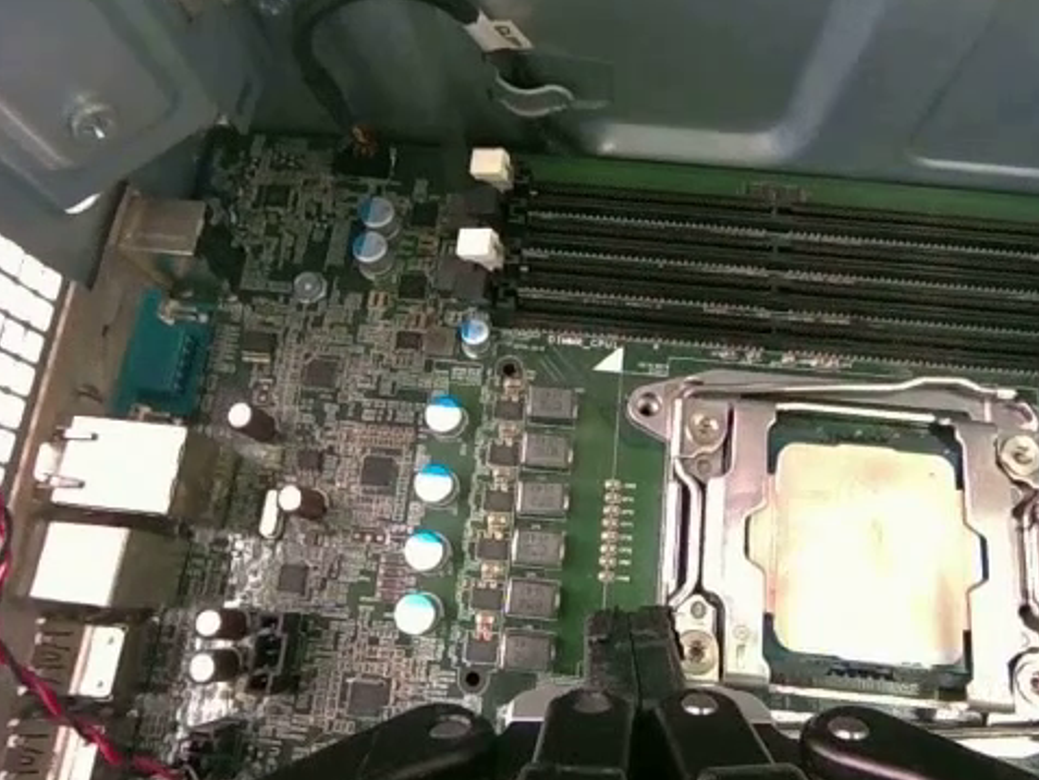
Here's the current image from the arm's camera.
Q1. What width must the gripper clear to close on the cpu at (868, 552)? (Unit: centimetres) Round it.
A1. Approximately 5 centimetres.

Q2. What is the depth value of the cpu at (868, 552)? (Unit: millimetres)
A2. I'd say 178 millimetres.

